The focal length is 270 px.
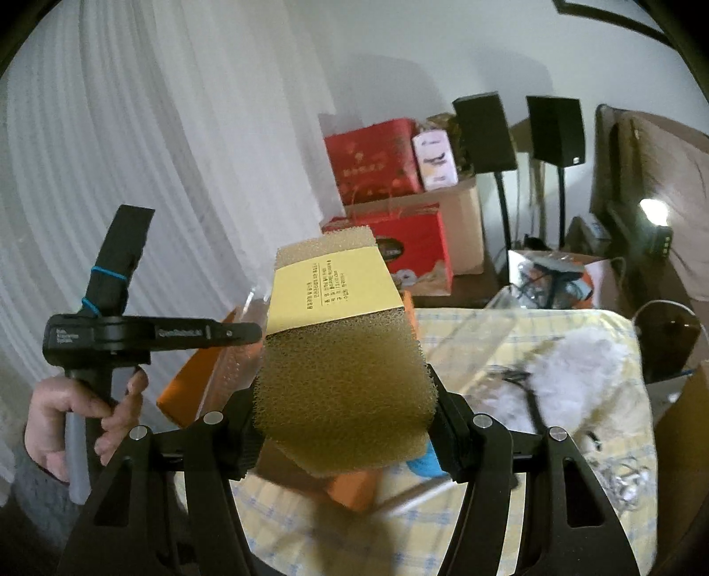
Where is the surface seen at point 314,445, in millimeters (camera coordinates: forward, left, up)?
(84, 12, -53)

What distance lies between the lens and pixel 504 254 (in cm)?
99.0

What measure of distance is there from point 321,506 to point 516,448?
0.241 meters

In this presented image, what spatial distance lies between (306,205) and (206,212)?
0.237m

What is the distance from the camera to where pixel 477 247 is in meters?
0.690

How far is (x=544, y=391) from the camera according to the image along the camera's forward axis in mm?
189

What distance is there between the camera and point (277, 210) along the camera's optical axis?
53.7 cm

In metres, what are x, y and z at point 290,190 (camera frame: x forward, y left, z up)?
(0.554, 0.126, 0.226)

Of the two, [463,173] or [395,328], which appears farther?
[463,173]

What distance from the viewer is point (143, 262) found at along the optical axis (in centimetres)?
39.9

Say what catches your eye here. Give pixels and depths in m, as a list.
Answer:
- yellow sponge (341,377): 0.086 m
- checked cloth (523,324): 0.326 m

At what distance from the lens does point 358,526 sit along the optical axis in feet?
0.614

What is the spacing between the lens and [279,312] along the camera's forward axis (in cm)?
11.5

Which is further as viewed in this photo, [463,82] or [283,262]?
[463,82]

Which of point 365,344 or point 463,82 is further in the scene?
point 463,82

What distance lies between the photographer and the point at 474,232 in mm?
664

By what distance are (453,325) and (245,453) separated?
356mm

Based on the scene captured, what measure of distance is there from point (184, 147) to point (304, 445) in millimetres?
480
